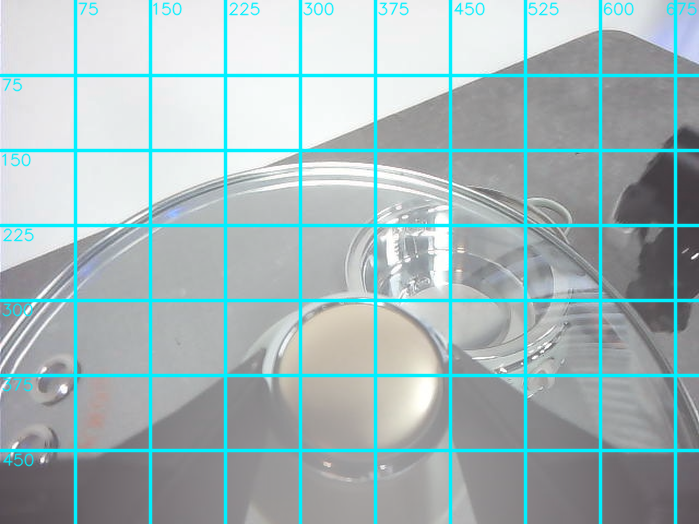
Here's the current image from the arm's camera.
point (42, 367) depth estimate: 0.19 meters
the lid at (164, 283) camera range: 0.22 meters
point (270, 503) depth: 0.12 meters
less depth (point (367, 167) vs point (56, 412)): point (56, 412)
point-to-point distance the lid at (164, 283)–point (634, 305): 0.46 meters
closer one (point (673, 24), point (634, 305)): point (634, 305)
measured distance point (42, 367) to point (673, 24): 1.43 meters
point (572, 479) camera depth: 0.07 meters
